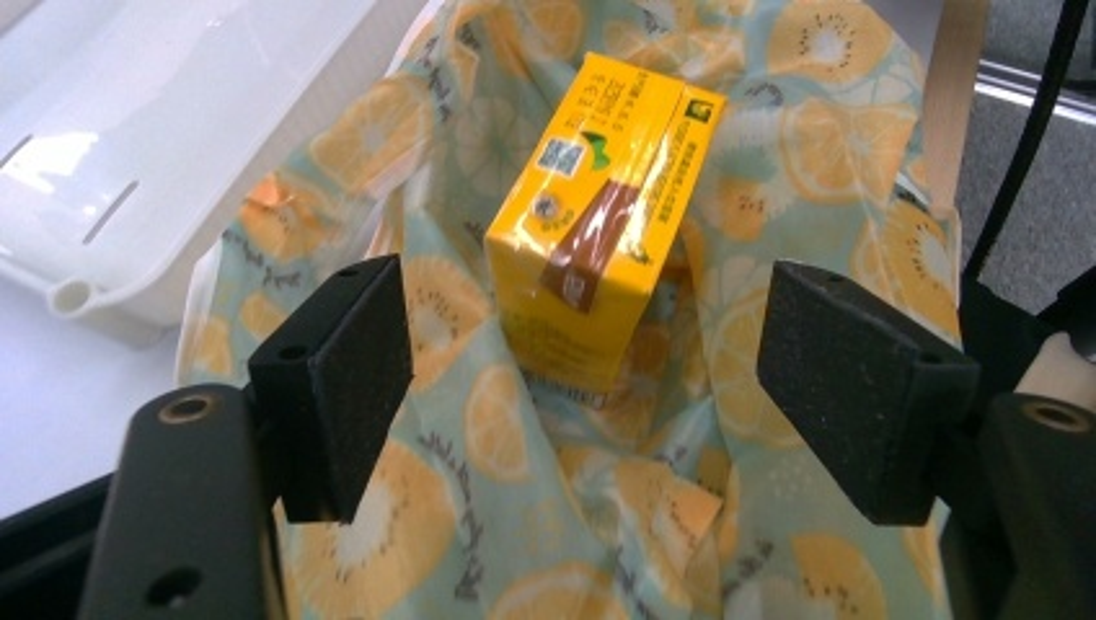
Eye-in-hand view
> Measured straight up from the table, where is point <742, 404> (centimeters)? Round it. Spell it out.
Six centimetres
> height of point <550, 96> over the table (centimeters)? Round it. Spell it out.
Six centimetres
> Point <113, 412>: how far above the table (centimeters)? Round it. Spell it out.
Zero centimetres
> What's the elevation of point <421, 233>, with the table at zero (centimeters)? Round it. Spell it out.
Six centimetres
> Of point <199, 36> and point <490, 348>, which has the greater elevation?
Point <490, 348>
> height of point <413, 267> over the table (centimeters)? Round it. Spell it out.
Six centimetres
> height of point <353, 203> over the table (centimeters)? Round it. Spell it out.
Five centimetres
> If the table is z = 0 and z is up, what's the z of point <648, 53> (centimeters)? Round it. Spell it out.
Five centimetres
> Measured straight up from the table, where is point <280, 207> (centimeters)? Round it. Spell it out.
Four centimetres
